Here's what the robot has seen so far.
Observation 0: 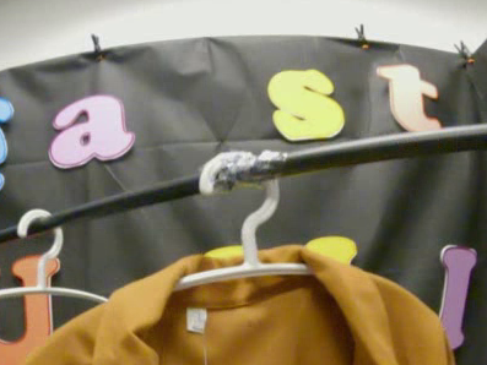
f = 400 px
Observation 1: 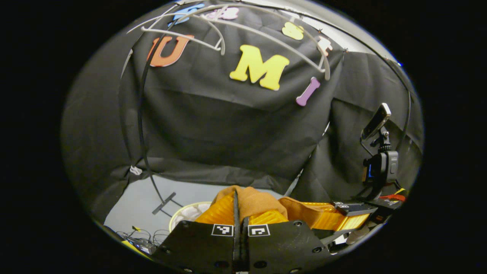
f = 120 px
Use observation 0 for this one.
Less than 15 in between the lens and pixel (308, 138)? no
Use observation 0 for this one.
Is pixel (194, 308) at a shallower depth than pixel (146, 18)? yes
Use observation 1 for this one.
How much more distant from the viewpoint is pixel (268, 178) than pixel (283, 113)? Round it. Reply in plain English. Around 12 in deeper.
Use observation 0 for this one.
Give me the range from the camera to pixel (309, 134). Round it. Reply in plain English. Close to 35 in.
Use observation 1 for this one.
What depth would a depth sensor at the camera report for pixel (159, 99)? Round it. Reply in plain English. Close to 22 in.
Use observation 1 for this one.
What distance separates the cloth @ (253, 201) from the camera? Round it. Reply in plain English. 4 in or so.
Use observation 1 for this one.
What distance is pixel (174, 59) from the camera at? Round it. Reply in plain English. Its depth is about 18 in.
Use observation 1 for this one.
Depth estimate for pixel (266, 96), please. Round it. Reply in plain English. Approximately 26 in.
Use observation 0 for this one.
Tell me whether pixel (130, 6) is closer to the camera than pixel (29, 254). no
